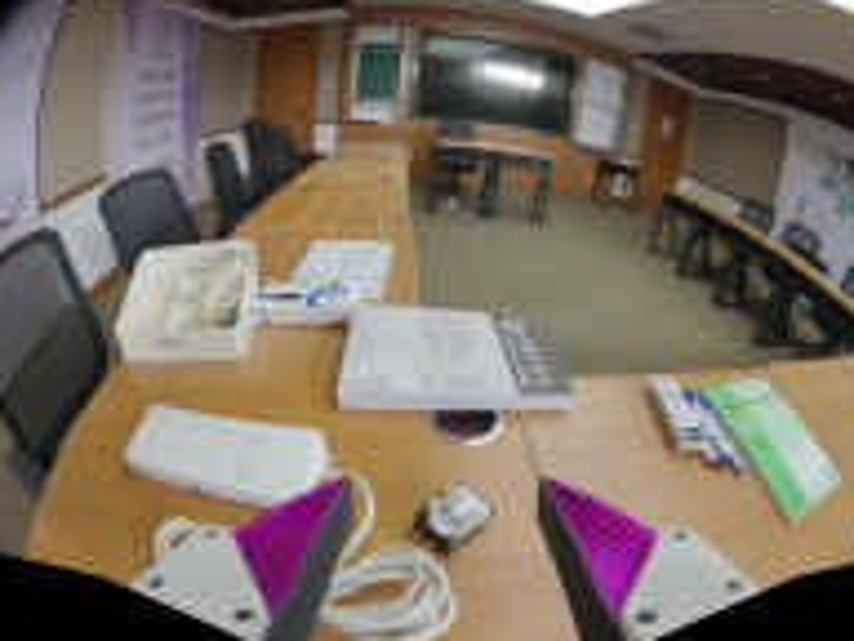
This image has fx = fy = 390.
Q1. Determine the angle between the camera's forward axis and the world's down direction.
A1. 59 degrees

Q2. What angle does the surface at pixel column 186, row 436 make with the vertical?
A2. 89 degrees

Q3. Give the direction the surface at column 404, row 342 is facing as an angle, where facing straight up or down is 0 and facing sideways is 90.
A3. 0 degrees

